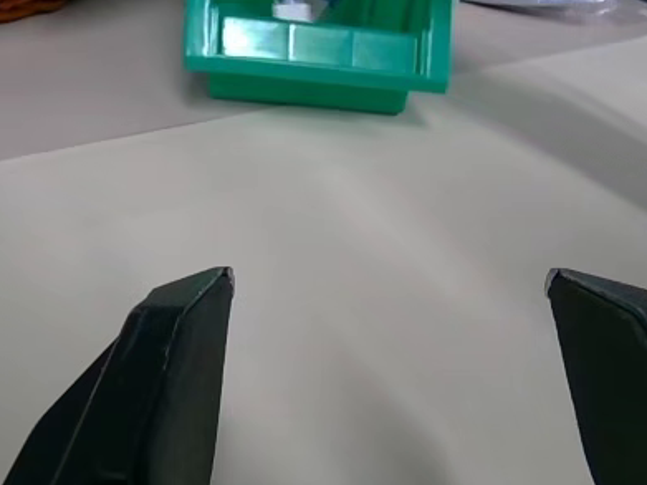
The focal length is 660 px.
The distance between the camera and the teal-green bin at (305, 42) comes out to 29.9 cm.
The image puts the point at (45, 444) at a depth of 6.5 cm.
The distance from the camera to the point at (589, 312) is 8.9 cm.
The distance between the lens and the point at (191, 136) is 28.9 cm.
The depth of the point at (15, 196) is 23.5 cm.
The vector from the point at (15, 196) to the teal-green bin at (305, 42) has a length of 14.1 cm.
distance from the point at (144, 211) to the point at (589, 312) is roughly 18.1 cm
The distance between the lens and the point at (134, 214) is 23.5 cm.
